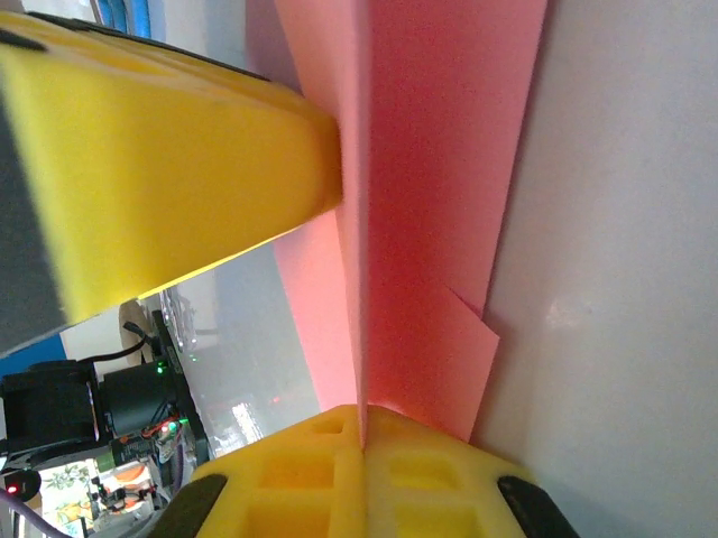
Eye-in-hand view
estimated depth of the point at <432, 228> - 7.2 centimeters.
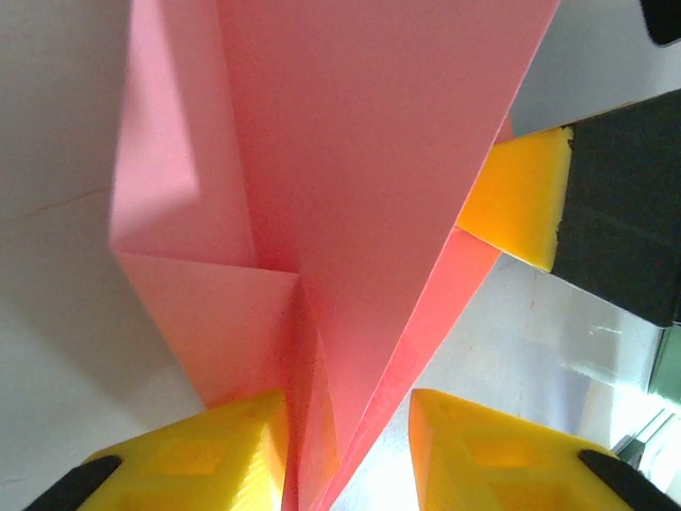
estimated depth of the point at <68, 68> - 7.7 centimeters.
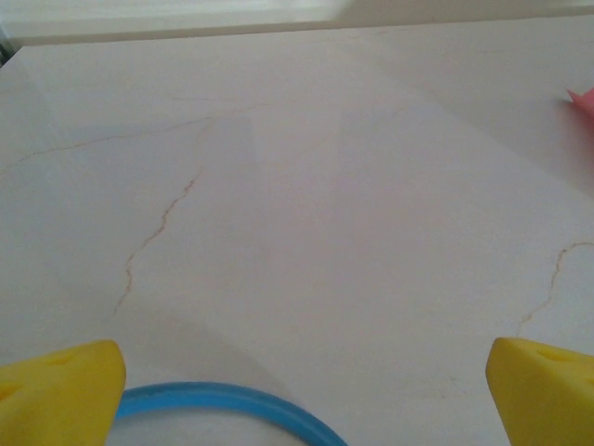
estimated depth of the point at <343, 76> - 31.3 centimeters.
